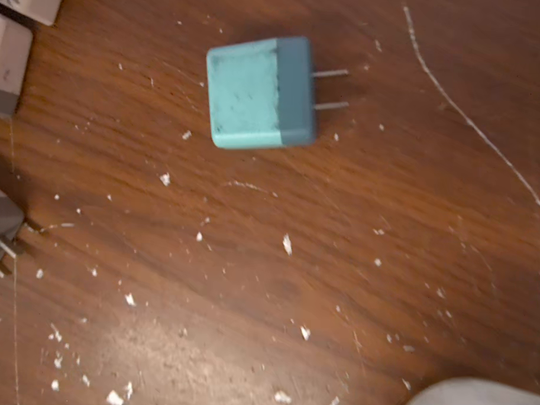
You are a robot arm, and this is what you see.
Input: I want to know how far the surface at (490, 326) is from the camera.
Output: around 0.193 meters
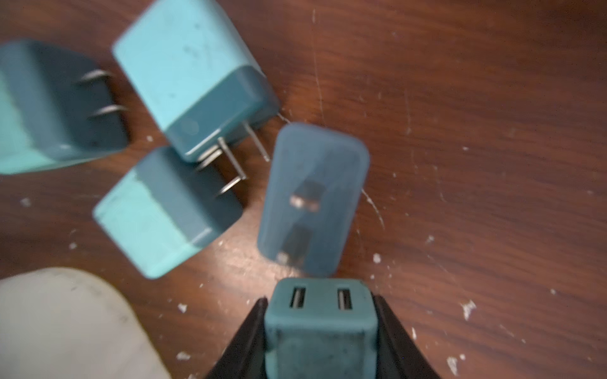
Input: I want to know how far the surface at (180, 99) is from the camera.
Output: around 0.073 meters
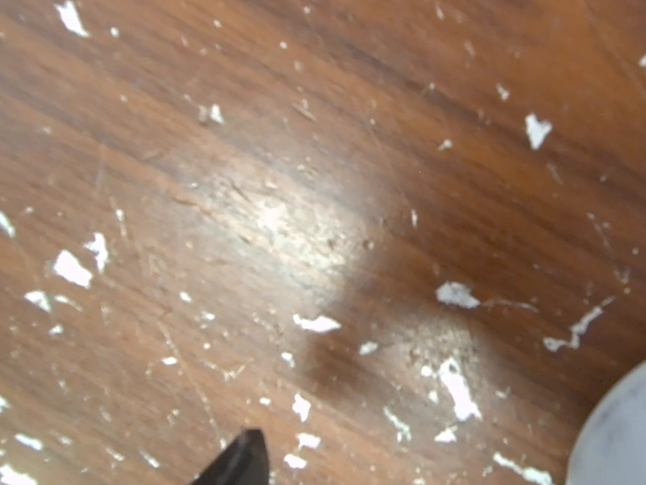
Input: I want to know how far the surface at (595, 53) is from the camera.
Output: around 0.066 meters
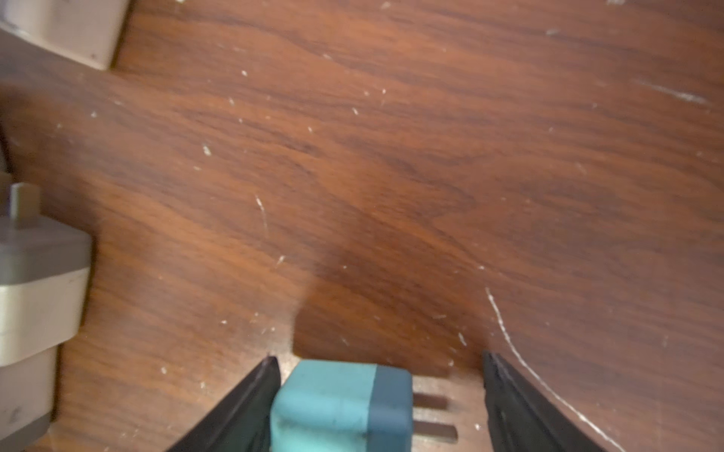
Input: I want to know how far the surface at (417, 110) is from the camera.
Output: around 0.087 meters
